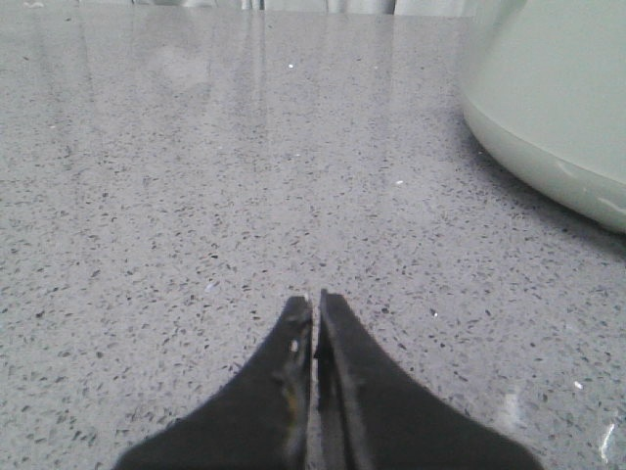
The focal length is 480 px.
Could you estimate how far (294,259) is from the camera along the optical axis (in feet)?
0.678

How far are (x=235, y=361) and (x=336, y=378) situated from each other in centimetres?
9.0

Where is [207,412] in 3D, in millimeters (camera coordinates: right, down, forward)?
(-14, 26, 65)

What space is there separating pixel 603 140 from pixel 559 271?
0.056 meters

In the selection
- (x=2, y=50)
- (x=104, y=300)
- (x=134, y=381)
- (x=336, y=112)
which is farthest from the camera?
(x=2, y=50)

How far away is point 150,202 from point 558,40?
7.63 inches

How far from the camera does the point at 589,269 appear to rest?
206 mm

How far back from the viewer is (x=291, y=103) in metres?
0.355

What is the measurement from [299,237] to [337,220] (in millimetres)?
23

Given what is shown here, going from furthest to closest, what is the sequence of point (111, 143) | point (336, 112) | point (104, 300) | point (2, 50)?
point (2, 50)
point (336, 112)
point (111, 143)
point (104, 300)

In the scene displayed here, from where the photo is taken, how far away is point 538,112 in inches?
8.12

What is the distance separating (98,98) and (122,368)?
253 millimetres

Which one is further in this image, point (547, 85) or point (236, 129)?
point (236, 129)

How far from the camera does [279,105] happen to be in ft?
1.152

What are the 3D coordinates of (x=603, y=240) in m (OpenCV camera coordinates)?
(0.133, 0.011, 0.223)

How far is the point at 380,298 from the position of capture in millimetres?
189

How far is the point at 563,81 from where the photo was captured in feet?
0.636

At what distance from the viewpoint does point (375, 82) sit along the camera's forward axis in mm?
395

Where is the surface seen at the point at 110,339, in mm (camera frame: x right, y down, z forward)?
(-70, 43, 168)

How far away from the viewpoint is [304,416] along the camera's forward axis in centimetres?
7.4

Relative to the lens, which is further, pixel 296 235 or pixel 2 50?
pixel 2 50

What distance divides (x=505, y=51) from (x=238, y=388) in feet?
0.665

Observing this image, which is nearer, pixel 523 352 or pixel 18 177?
pixel 523 352
